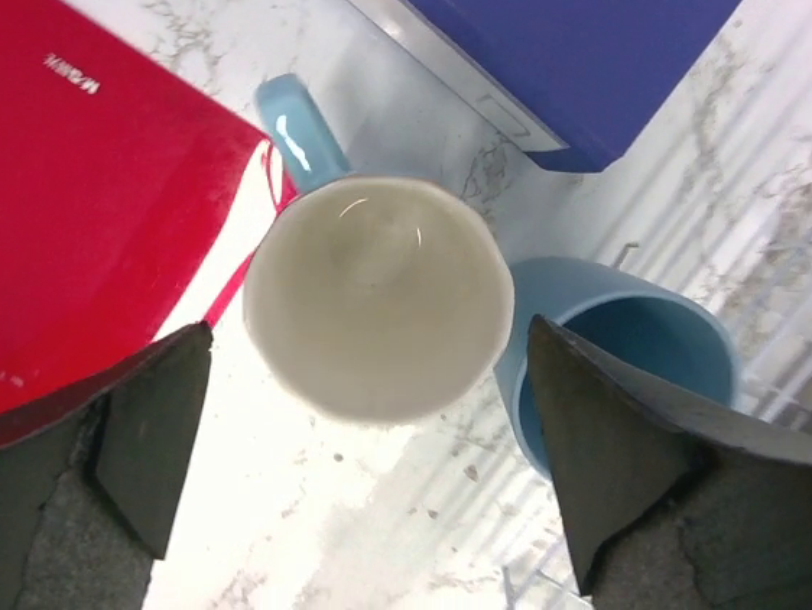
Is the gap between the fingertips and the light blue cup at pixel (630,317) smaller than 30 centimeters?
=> Yes.
